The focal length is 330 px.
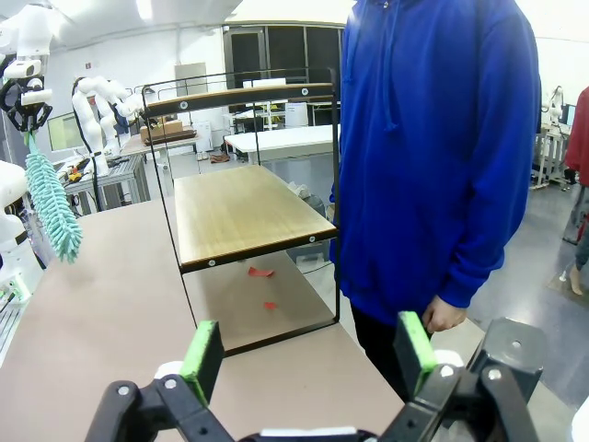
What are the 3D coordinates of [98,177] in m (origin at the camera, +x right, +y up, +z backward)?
(-1.373, 0.361, -2.015)

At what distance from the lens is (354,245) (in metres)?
0.60

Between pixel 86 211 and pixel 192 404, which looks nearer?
pixel 192 404

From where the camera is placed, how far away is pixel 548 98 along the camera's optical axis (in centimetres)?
313.2

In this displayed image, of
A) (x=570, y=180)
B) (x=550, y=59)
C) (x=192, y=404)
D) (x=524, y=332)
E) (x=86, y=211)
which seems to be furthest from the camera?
(x=550, y=59)

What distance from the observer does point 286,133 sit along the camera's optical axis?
2305 millimetres

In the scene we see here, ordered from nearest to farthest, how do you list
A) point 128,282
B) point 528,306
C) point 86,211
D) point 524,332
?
point 128,282
point 524,332
point 528,306
point 86,211

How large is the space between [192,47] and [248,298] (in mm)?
6304

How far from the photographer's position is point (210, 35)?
5477 millimetres

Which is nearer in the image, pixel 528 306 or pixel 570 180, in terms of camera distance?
pixel 528 306

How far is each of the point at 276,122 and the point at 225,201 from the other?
5.69m

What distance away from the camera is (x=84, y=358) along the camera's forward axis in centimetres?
42.7

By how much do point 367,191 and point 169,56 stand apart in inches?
245.88

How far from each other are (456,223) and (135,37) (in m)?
6.43

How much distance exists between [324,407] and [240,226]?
264mm

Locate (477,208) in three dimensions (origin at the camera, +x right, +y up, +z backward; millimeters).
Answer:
(251, 28, -409)

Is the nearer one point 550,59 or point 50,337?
point 50,337

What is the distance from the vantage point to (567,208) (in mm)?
2719

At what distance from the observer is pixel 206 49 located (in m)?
5.57

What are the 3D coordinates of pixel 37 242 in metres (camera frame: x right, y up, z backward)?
(-1.956, -0.104, -1.967)

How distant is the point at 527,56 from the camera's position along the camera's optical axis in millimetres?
298

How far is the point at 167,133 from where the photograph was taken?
7.770 ft

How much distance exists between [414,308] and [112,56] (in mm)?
6413
